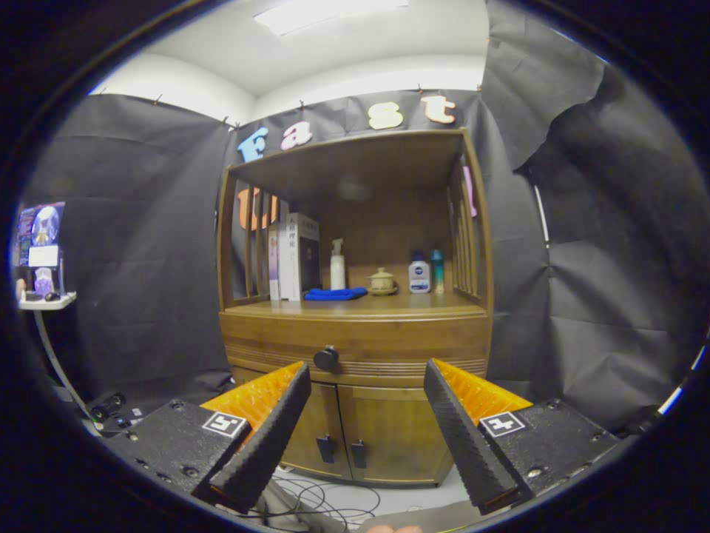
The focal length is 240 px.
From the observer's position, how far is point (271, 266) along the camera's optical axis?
2.176ft

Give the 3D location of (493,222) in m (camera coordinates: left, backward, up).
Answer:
(-0.597, -0.892, 0.223)

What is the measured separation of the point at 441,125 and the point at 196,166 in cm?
144.1

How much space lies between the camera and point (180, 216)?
1.028 metres

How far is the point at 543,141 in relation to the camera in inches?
21.03

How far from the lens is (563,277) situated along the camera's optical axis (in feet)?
2.075

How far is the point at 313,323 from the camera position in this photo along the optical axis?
1.334 feet

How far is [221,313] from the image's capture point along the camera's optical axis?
0.466 metres

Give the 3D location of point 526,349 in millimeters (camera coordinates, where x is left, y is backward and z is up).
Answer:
(-729, -759, -410)

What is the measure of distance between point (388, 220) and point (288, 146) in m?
0.976

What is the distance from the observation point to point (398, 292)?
0.713m

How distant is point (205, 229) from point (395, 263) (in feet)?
3.733

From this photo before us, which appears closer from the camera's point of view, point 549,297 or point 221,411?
point 221,411

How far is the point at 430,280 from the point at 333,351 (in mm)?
422

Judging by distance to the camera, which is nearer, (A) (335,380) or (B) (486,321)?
(B) (486,321)

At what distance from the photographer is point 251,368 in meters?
0.437

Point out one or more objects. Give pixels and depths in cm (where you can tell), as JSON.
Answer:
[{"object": "white spray bottle", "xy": [337, 264], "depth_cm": 72.6}, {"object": "drawer", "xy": [393, 345], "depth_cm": 36.8}, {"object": "small lidded pot", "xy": [381, 282], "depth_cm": 65.8}, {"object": "wooden cabinet", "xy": [356, 348], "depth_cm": 38.3}, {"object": "blue cloth", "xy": [335, 294], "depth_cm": 62.1}, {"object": "countertop", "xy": [408, 302]}]

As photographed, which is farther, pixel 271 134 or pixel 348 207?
pixel 271 134
